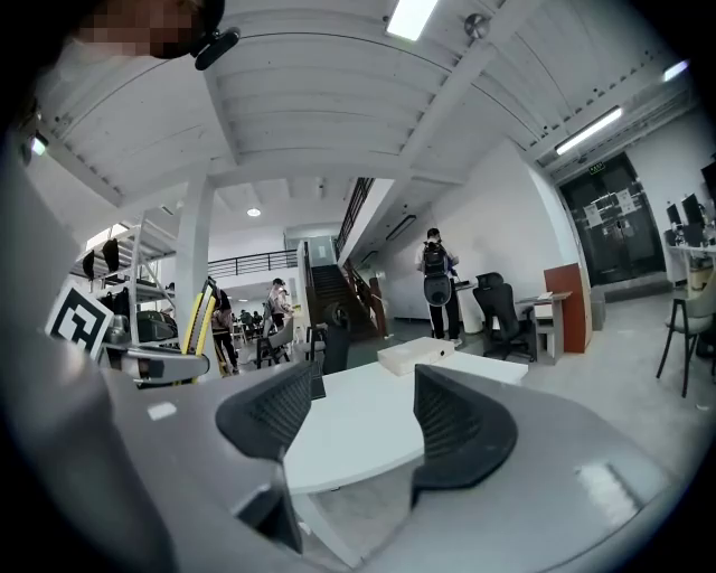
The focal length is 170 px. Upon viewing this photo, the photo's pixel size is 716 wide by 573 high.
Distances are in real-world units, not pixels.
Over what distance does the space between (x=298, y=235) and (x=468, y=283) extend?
684.0cm

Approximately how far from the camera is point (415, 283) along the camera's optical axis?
13.574ft

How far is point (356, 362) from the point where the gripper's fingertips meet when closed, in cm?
251.9

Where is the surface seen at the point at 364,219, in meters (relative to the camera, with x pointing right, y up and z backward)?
(0.036, 1.289, -3.373)

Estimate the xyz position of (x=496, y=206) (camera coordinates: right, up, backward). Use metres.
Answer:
(1.900, 1.072, -1.901)

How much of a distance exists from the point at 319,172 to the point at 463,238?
245.5cm

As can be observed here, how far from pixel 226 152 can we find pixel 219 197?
576.6 centimetres

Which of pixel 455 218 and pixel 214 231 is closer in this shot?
pixel 455 218

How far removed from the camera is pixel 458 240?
2.705 m

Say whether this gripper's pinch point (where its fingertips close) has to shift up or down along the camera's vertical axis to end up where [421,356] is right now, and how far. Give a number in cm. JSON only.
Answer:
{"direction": "down", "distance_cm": 27.1}

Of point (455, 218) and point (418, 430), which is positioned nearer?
point (418, 430)

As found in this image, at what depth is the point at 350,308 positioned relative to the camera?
4.447 m

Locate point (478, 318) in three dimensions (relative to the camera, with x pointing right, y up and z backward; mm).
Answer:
(1737, -549, -2206)

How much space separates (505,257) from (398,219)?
2.441m

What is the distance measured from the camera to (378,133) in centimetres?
153.0

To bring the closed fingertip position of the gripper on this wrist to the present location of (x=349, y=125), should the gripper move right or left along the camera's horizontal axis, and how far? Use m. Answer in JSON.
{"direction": "left", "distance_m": 0.127}

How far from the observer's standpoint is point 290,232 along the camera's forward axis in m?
7.014

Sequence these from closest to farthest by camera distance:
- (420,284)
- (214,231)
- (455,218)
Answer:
(455,218) → (420,284) → (214,231)

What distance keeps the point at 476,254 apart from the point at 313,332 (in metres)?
2.629

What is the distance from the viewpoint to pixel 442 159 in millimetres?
1989

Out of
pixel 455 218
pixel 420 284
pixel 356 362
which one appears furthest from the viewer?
pixel 420 284

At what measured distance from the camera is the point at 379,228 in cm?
407.4

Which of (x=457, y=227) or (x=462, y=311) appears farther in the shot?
(x=457, y=227)

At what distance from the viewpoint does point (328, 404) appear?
1.657 ft

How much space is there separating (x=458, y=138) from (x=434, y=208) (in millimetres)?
1568

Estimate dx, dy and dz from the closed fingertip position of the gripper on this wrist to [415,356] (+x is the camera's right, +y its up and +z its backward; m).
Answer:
(0.239, -0.273, -0.575)

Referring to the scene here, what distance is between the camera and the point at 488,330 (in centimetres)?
175.5
